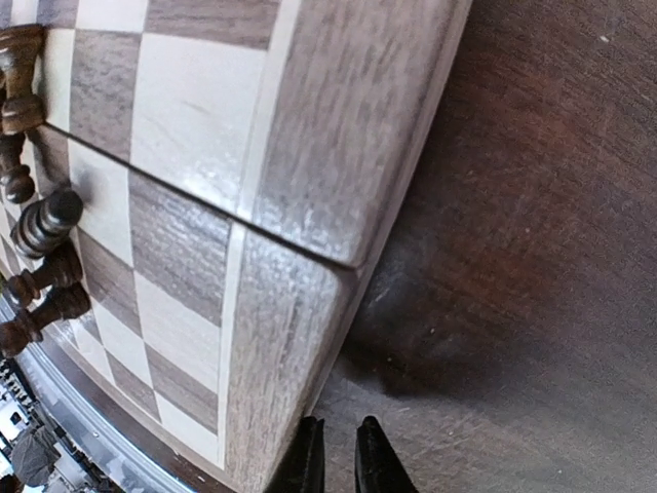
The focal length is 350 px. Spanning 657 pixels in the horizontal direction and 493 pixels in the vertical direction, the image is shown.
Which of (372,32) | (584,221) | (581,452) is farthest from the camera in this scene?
(581,452)

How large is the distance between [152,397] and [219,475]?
0.159 feet

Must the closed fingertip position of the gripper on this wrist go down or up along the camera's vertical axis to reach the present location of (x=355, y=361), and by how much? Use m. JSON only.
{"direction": "up", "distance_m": 0.020}

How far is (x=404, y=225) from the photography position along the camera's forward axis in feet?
0.252

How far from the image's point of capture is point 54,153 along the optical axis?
0.261 feet

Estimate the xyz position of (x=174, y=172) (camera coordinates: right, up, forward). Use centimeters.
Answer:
(-3.1, 1.4, 6.3)

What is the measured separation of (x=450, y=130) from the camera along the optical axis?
65mm

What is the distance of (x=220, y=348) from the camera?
3.15 inches

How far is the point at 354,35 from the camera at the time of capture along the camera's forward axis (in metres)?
0.041

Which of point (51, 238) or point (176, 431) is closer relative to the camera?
point (51, 238)

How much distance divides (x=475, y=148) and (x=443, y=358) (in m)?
0.055

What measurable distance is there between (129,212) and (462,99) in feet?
0.255

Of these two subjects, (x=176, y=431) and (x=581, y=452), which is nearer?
(x=581, y=452)

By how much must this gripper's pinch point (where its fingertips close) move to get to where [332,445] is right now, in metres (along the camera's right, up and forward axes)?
(-0.002, -0.026, 0.032)

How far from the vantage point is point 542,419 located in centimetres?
8.3

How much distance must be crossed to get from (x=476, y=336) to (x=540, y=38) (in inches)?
2.73

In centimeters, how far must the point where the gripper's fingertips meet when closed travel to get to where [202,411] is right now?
4.6

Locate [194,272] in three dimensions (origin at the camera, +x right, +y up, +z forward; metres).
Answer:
(-0.030, -0.006, 0.072)

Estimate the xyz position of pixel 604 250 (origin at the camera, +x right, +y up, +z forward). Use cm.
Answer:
(5.9, -0.1, 6.1)

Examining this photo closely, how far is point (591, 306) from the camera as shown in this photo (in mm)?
66

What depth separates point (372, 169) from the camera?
4.8 centimetres

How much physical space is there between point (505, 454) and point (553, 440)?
18 millimetres

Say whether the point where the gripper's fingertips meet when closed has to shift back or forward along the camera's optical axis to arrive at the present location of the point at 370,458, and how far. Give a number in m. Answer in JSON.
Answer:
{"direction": "back", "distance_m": 0.023}

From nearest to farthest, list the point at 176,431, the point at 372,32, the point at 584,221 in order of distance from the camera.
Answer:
the point at 372,32, the point at 584,221, the point at 176,431

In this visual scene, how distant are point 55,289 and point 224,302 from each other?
0.083 m

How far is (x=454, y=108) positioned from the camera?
0.063m
